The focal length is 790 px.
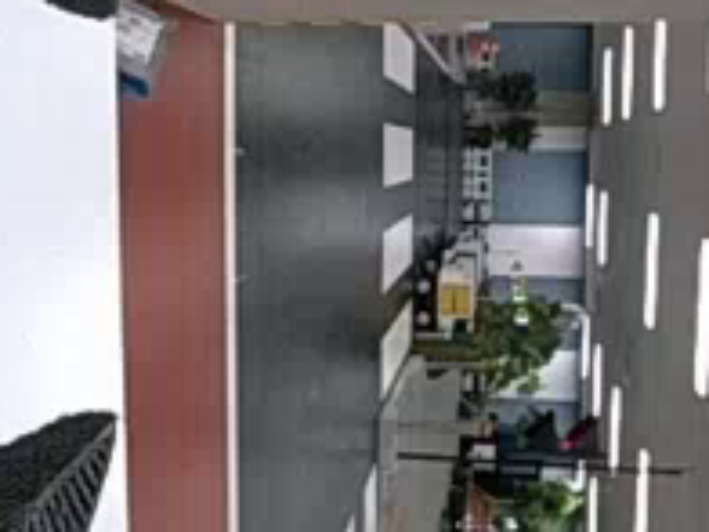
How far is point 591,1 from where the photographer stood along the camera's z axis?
7.519 ft

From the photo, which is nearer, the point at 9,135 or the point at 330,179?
the point at 9,135

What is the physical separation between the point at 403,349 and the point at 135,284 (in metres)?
5.868

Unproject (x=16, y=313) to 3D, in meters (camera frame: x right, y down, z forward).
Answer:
(-0.199, 0.027, 0.486)

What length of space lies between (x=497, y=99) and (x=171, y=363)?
1045.8cm

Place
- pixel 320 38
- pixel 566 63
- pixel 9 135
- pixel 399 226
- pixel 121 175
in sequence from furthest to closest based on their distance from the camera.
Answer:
pixel 566 63, pixel 399 226, pixel 320 38, pixel 121 175, pixel 9 135

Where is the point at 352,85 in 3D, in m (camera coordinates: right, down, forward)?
(-0.002, -1.254, 5.372)

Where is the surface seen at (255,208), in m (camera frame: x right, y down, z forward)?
(-0.432, -0.263, 3.535)

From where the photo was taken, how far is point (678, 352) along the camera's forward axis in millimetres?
7096

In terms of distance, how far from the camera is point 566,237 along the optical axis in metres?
12.376

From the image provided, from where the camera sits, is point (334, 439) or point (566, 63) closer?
point (334, 439)

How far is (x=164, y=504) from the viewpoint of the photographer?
2.748m

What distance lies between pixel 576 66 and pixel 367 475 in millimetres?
8148

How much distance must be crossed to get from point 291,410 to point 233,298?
1.124 metres

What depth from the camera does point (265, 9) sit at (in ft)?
8.419

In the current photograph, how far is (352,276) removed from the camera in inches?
219.72

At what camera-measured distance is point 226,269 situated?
322.2 centimetres

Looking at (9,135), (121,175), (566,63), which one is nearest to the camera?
(9,135)

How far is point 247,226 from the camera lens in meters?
3.439

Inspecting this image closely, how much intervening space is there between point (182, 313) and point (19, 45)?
7.932ft

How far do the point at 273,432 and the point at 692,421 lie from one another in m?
4.263

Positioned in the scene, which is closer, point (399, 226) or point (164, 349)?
point (164, 349)

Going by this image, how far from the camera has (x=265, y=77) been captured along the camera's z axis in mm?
3599
